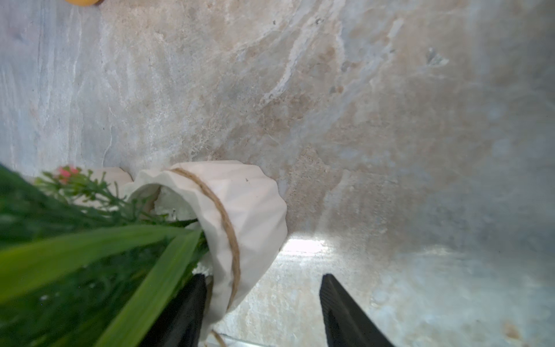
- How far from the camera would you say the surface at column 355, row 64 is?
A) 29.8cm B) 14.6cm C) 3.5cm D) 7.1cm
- B
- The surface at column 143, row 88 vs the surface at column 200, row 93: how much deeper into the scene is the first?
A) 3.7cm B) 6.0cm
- A
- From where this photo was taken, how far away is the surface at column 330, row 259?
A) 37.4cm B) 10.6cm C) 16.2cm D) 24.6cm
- C
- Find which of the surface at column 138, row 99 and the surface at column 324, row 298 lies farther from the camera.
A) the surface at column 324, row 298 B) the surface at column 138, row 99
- B
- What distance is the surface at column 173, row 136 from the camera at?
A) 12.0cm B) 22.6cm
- B
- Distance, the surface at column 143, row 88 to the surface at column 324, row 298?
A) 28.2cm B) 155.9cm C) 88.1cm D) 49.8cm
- A
